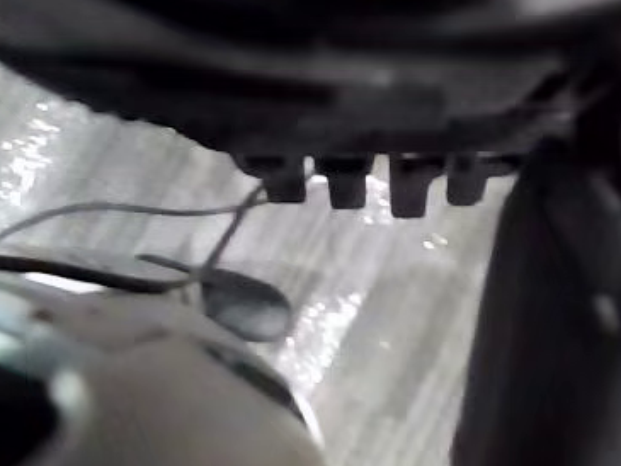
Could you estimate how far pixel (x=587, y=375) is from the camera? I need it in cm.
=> 4.5
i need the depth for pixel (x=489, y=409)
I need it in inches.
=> 2.3
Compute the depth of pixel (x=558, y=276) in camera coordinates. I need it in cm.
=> 4.7
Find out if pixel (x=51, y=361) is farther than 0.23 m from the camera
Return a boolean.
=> False
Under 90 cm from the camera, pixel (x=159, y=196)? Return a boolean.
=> True
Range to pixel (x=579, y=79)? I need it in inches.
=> 1.8
